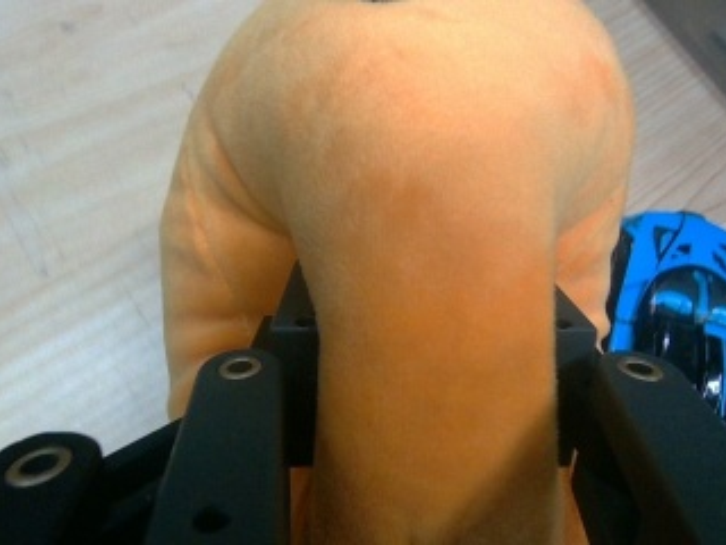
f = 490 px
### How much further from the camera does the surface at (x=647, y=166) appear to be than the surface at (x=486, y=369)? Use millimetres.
163 mm.

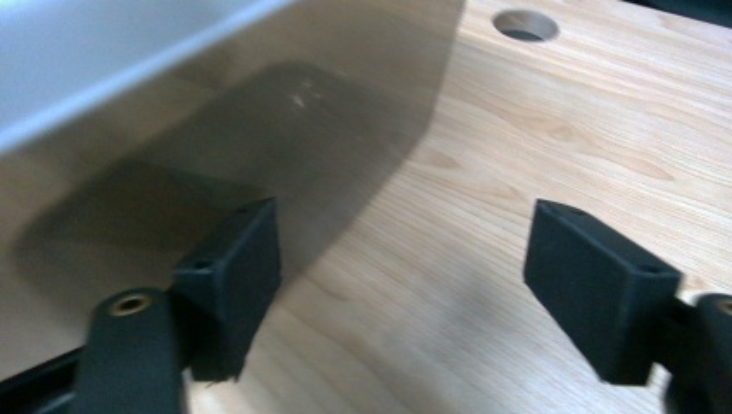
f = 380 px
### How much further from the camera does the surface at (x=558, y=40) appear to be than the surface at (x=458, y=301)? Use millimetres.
120 mm.

